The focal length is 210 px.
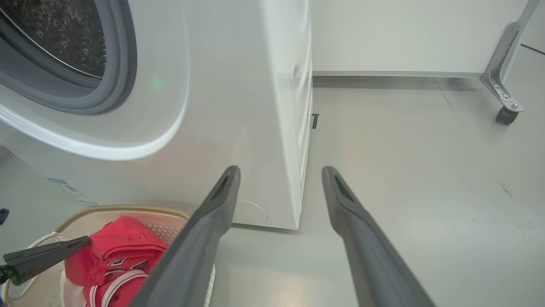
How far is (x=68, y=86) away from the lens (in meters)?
0.304

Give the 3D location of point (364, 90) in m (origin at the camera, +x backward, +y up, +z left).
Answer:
(-0.804, 0.291, -0.351)

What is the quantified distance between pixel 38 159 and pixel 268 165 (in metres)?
0.476

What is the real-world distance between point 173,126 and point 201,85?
3.47 inches

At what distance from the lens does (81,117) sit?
31.0 cm

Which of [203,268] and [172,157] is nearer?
[203,268]

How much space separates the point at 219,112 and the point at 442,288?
45.4 cm

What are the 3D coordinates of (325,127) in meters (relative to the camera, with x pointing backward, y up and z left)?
(-0.683, 0.125, -0.169)

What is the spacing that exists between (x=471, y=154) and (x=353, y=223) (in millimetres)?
666

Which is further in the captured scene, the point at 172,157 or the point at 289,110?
the point at 172,157

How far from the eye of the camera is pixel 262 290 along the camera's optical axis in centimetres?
38.0

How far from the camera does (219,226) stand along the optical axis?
81 millimetres

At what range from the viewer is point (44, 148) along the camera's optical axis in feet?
1.180

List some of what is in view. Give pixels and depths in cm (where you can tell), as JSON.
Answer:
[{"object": "metal frame leg", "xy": [496, 63], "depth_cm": 60.5}, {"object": "perforated steel drum", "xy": [55, 30]}, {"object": "grey rubber gasket", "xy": [124, 63], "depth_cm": 22.7}, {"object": "blue label sticker", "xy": [70, 192], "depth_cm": 49.9}, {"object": "white washing machine", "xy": [239, 106], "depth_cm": 22.4}]

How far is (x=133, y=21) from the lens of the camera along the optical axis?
0.195 m

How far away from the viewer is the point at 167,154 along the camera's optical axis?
302mm

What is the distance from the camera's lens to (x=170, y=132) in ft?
0.906

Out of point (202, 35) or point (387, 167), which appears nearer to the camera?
point (202, 35)
